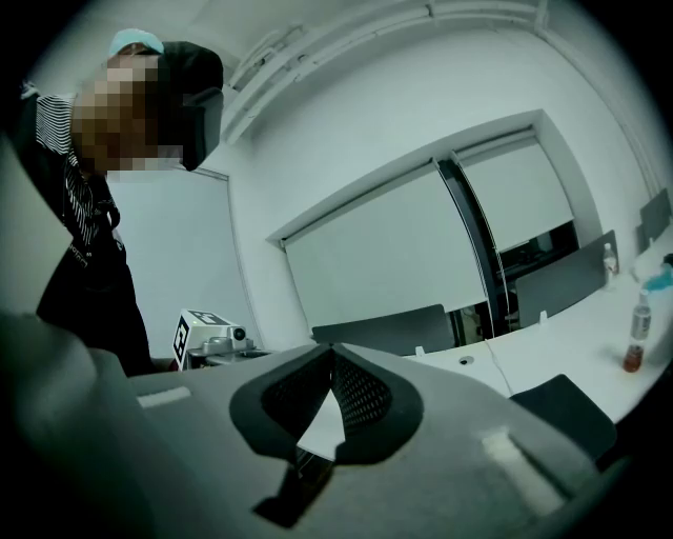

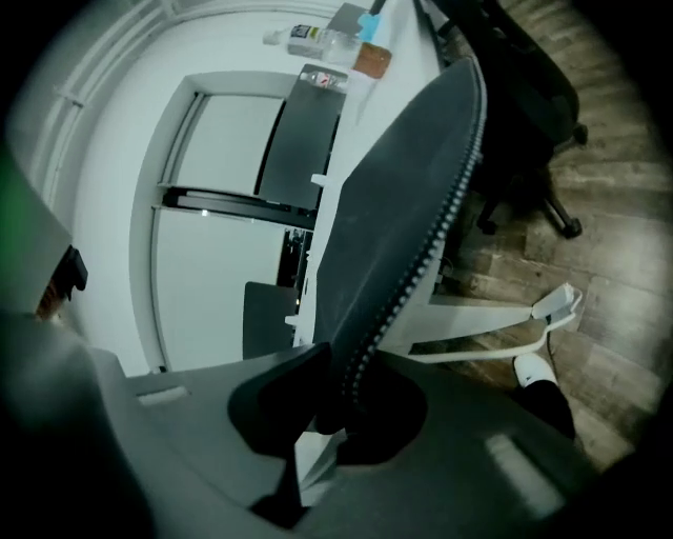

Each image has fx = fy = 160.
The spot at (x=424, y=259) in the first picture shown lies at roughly 72.9 cm from the camera.
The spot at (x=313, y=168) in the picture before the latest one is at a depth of 84.9 cm.
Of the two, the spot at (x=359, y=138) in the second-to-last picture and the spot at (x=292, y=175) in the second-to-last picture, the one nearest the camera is the spot at (x=359, y=138) in the second-to-last picture.
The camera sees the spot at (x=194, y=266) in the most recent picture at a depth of 63.3 cm.
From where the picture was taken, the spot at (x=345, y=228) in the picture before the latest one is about 91.8 cm away.
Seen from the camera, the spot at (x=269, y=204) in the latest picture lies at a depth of 73.6 cm.
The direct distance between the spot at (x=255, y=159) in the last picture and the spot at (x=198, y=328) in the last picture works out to 95.9 cm.
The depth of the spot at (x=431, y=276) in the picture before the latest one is 71.7 cm.
